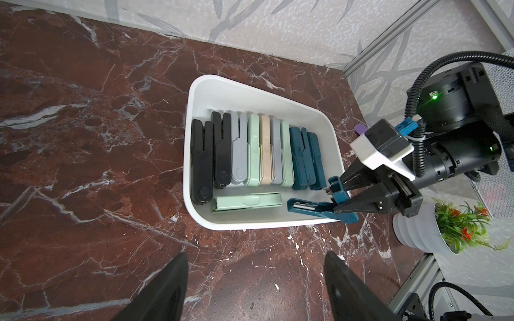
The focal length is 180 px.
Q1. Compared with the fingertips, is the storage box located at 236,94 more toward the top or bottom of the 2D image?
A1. top

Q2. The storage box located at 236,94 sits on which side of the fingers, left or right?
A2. left

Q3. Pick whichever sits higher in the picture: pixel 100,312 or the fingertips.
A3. the fingertips

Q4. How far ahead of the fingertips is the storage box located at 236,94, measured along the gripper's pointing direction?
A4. 31.7 cm

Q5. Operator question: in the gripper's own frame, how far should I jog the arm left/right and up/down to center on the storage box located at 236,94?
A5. 3.9 cm to the left, then 3.3 cm up

